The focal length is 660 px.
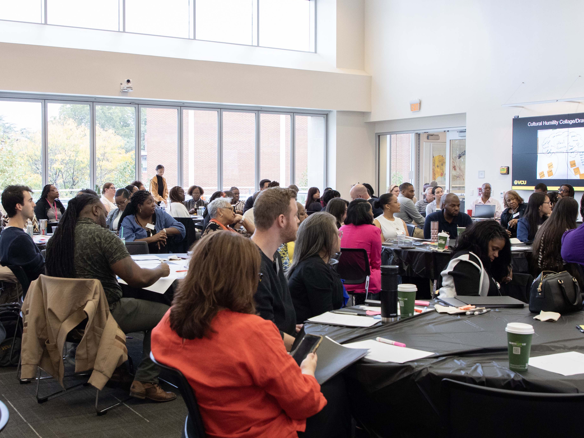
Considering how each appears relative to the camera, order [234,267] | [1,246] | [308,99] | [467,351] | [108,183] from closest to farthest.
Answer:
[234,267]
[467,351]
[1,246]
[108,183]
[308,99]

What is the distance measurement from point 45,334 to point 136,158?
29.3 ft

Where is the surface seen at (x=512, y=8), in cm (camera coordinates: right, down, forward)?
(377, -362, 1158)

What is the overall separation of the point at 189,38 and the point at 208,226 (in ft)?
28.8

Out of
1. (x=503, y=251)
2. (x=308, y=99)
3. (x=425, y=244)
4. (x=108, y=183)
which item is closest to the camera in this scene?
(x=503, y=251)

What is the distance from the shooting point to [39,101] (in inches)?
449

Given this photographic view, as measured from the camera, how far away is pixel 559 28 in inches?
426

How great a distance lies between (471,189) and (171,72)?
5.95m

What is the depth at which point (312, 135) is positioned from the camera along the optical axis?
1475cm

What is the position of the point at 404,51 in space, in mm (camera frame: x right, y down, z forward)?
(2300, -3458, 13760)

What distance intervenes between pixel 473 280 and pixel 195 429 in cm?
209

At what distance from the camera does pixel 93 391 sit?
4.42 meters

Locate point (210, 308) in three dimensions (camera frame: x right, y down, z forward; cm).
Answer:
(-26, 28, 205)

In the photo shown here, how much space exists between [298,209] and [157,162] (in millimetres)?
9345

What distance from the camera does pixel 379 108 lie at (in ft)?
47.3

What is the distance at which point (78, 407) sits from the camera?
4077 mm

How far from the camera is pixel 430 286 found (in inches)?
257

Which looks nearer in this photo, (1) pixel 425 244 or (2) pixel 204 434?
(2) pixel 204 434

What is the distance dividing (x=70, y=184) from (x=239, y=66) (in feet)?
13.1

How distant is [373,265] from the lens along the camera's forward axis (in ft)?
17.5

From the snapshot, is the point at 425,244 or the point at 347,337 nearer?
the point at 347,337

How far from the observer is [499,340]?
2662 mm

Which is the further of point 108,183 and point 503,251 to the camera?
point 108,183
